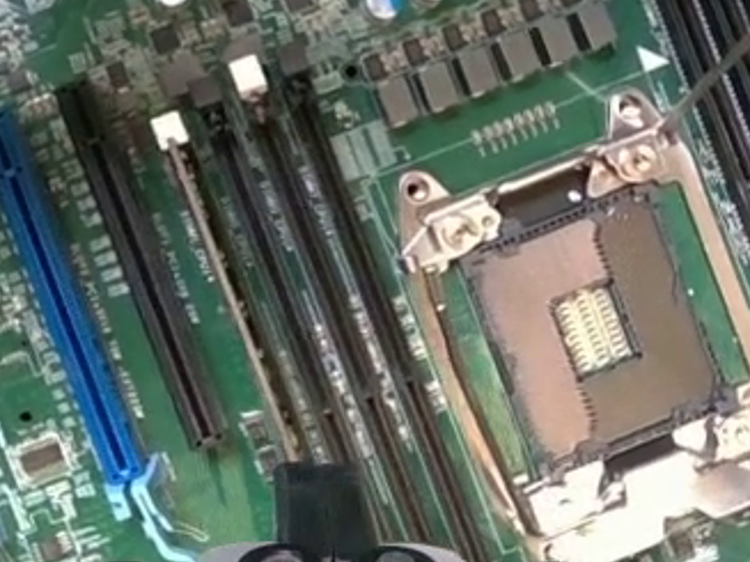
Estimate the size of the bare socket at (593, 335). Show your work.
Physical size ≈ 8.7 cm
Opposite edges: (531, 174), (666, 525)
Size in the image = sqrt((666 - 531)^2 + (525 - 174)^2) = 376 px
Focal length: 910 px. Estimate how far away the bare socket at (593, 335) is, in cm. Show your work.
Distance from the camera = focal length * physical size / size in the image = 910 * 8.7 / 376 = 21.1 cm
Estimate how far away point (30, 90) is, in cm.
21.8
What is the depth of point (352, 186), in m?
0.219
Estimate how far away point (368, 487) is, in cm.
21.5
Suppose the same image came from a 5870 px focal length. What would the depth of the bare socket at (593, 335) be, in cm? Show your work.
Distance from the camera = focal length * physical size / size in the image = 5870 * 8.7 / 376 = 135.8 cm
